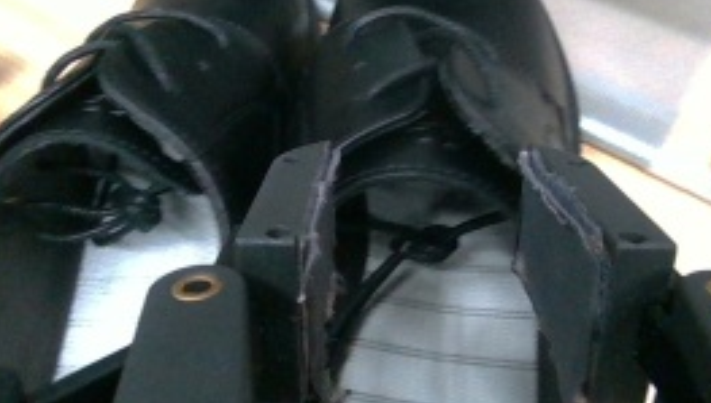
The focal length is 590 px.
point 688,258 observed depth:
8.8 inches.
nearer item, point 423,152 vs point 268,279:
Point 268,279.
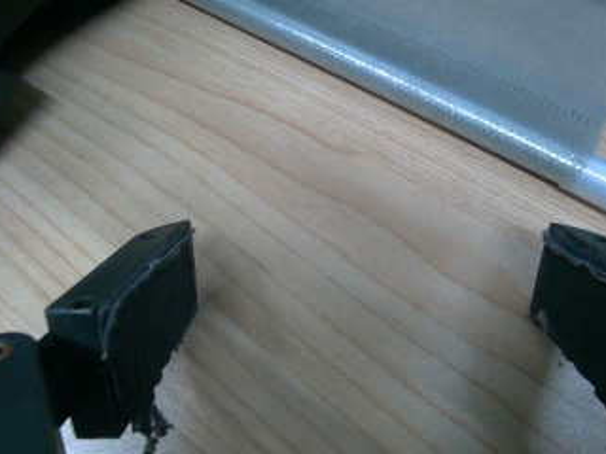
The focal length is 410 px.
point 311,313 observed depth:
4.1 inches.
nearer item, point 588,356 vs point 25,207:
Point 588,356.
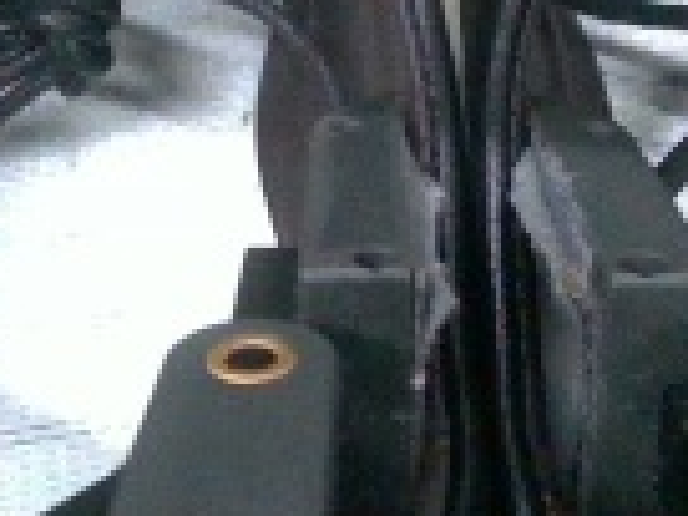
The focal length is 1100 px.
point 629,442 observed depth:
3.2 inches.
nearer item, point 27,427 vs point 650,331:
Point 650,331.
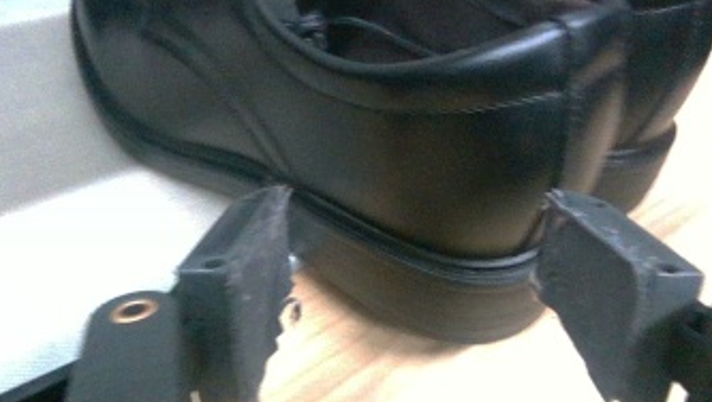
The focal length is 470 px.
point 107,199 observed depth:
7.8 inches.
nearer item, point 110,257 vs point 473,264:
Point 473,264.
